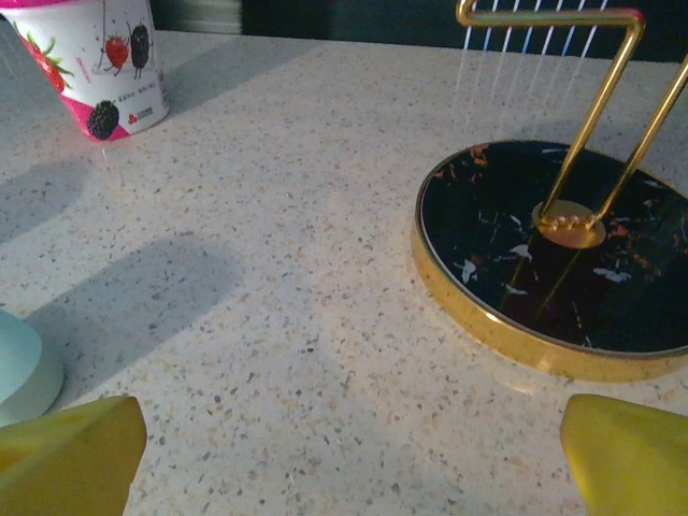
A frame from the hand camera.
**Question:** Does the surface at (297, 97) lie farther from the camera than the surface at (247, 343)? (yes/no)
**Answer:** Yes

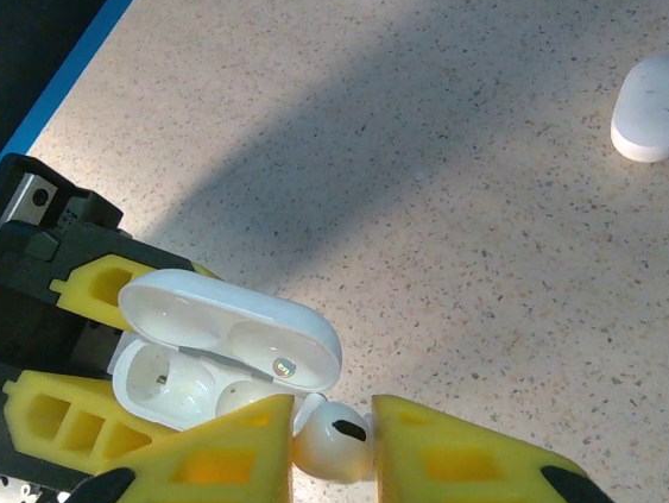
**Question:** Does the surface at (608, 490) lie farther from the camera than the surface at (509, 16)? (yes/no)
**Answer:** No

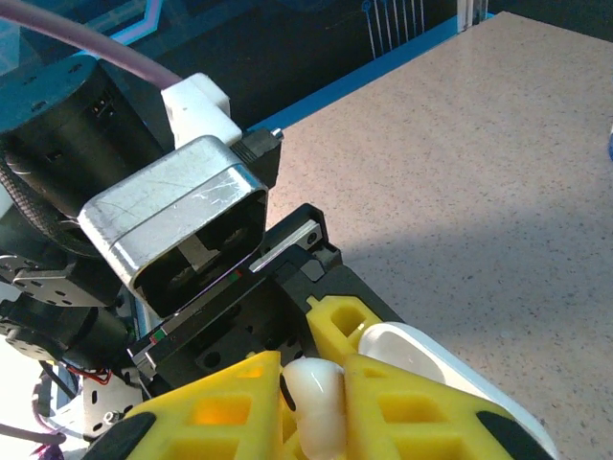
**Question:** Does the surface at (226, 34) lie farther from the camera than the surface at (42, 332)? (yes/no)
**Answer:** Yes

